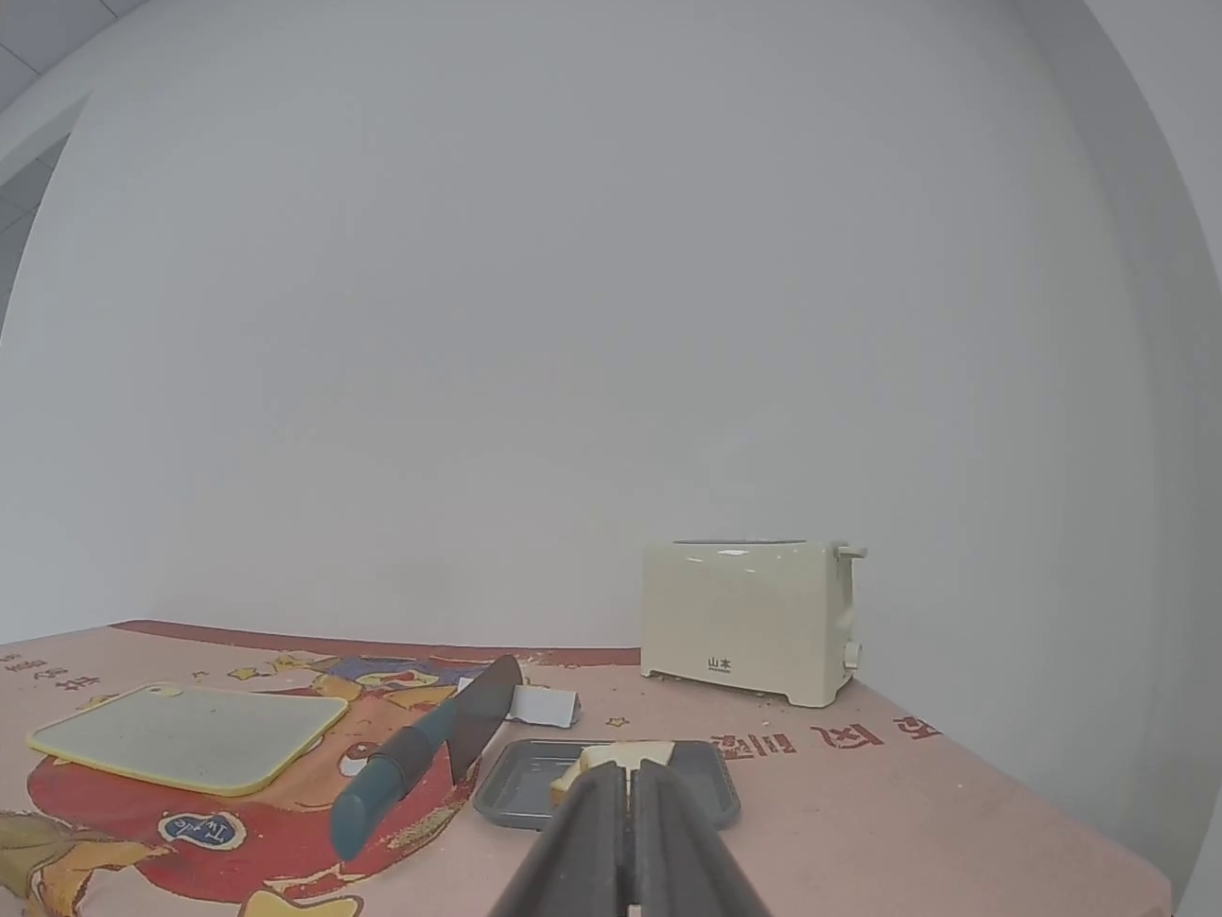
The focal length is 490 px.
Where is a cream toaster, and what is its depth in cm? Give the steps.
Location: (731, 611)
Edges: (642, 618), (852, 625)
Apparent size = sqrt((852 - 642)^2 + (625 - 618)^2) = 210 px
Physical size: about 23.3 cm
Distance = focal length * physical size / apparent size = 490 * 23.3 / 210 = 54.4 cm
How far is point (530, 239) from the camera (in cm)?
72.6
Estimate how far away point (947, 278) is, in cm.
73.0
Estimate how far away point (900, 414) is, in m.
0.723
